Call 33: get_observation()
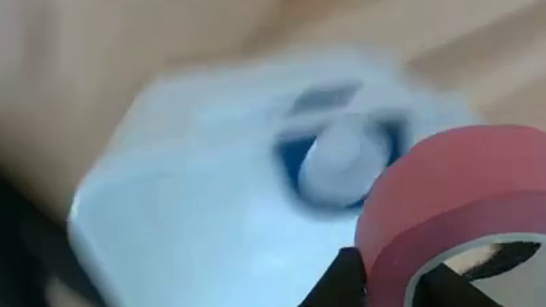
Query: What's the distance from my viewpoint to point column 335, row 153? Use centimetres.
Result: ~24.1 cm
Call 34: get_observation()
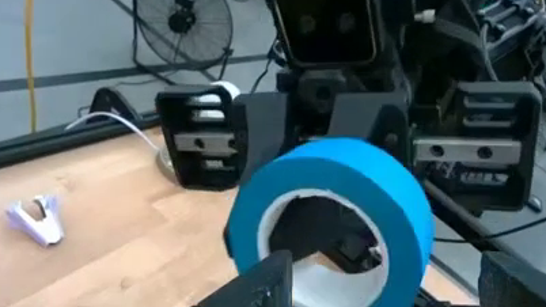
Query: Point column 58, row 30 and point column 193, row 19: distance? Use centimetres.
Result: ~73.2 cm
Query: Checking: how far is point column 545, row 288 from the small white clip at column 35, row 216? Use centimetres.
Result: ~53.6 cm
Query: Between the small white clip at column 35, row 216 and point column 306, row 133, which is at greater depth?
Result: The small white clip at column 35, row 216
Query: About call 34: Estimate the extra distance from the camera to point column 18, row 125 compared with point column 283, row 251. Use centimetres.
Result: ~184.9 cm
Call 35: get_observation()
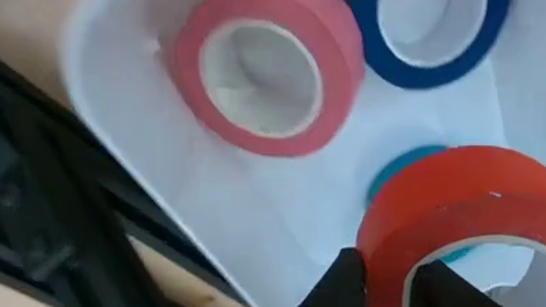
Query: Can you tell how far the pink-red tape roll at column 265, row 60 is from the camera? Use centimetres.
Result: ~18.1 cm
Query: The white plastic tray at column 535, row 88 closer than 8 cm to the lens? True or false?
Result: False
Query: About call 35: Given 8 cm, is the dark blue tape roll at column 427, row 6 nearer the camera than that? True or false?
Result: False
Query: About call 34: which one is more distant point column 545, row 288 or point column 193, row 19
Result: Point column 193, row 19
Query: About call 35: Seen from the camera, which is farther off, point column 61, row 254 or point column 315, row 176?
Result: Point column 315, row 176
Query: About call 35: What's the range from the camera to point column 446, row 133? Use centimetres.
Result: ~21.5 cm
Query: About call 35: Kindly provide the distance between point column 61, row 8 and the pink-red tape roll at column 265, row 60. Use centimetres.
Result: ~7.3 cm
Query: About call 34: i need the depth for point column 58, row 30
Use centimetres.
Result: ~271.1 cm
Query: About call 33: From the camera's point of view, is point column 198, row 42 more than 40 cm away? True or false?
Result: False
